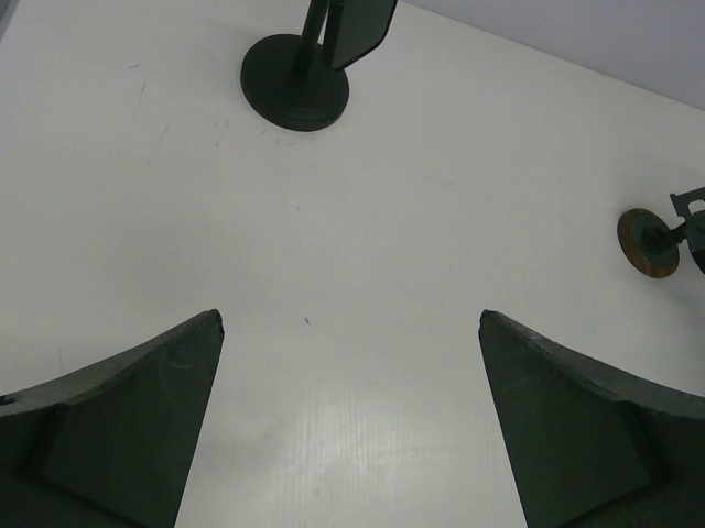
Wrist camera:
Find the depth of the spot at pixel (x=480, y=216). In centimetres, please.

47.0

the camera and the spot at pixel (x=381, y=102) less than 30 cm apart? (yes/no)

No

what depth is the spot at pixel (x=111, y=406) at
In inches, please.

3.2

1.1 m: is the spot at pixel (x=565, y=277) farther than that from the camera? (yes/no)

No

